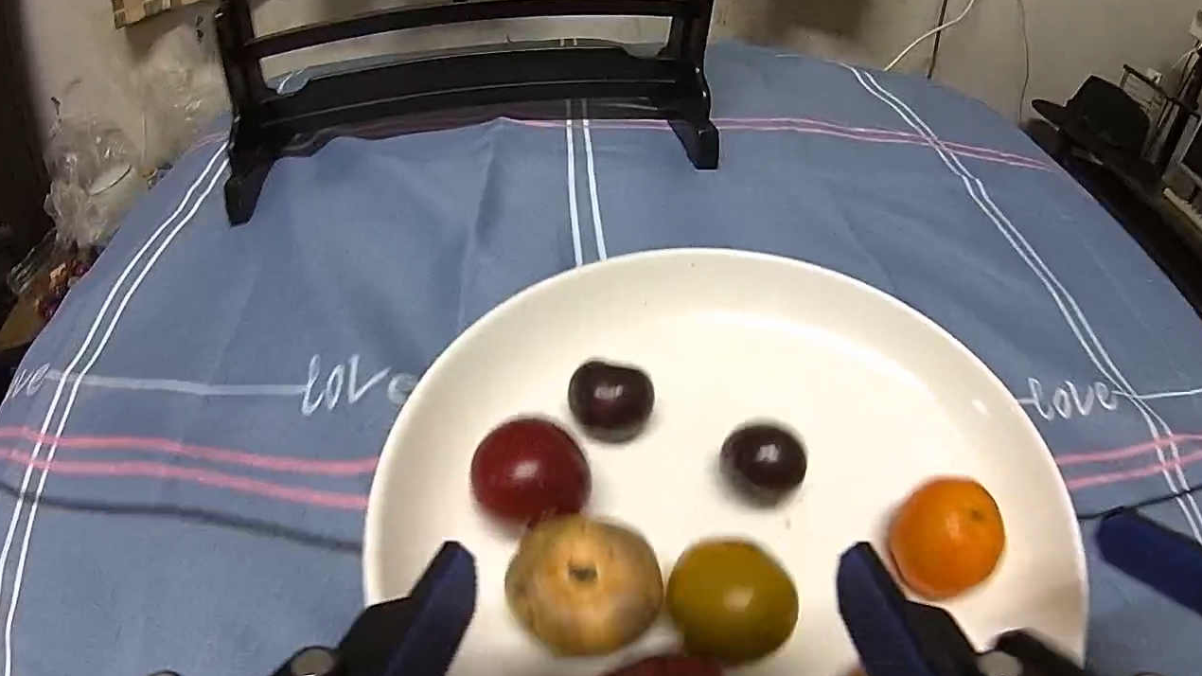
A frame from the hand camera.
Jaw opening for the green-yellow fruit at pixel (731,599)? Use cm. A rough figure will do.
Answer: About 4 cm.
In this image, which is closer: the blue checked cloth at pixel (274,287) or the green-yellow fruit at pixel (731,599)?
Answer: The green-yellow fruit.
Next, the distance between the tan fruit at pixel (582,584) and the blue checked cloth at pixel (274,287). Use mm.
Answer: About 245 mm.
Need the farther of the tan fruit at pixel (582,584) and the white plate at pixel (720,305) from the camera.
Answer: The white plate.
